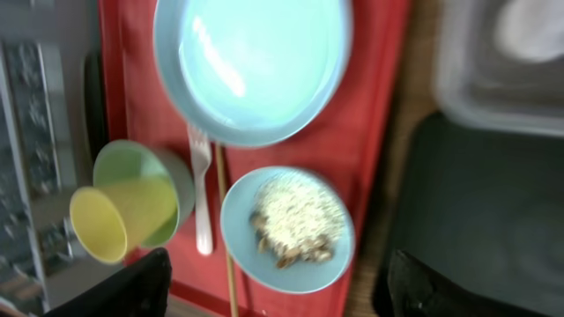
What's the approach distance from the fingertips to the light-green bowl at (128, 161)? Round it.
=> 0.21 metres
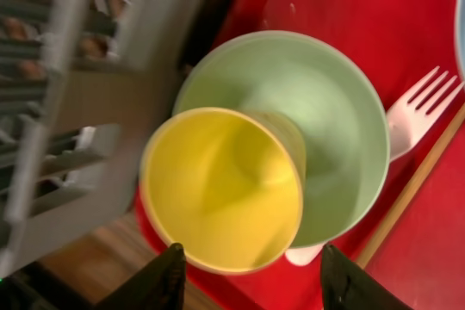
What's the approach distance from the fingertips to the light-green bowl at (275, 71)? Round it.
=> 0.09 metres
